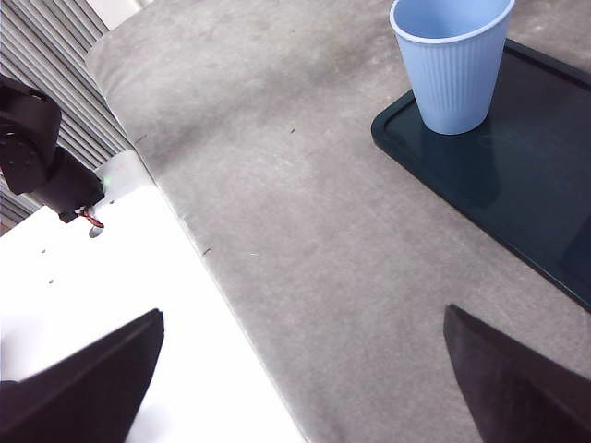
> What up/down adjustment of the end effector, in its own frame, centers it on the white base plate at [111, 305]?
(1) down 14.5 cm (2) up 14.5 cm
(1)
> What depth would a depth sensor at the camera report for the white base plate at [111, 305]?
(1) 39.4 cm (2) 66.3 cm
(1)
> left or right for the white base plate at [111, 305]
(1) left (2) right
(1)
